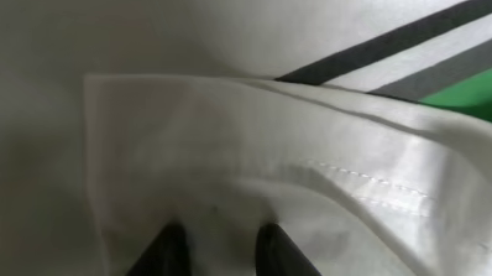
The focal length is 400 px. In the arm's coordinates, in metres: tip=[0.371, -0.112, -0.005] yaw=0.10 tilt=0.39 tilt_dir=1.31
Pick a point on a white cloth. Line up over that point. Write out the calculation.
White cloth: at (446, 213)
Going straight down, the gripper lands at: (217, 243)
Error right in the picture ≈ 0.058 m
Error up in the picture ≈ 0.006 m
Picture right, in the arm's axes = (cos(yaw), sin(yaw)) = (cos(0.10), sin(0.10)) = (0.995, 0.100)
Picture up, in the arm's axes = (-sin(yaw), cos(yaw)) = (-0.100, 0.995)
Move = error right × picture right + error up × picture up = 0.058 × (0.995, 0.100) + 0.006 × (-0.100, 0.995) = (0.057, 0.012) m
Goal = tip + move = (0.371, -0.112) + (0.057, 0.012) = (0.428, -0.100) m
Distance to move = √(0.057² + 0.012²) = 0.058 m
Lined up before the move (within 0.02 m)? 0.058 ≥ 0.02, so no
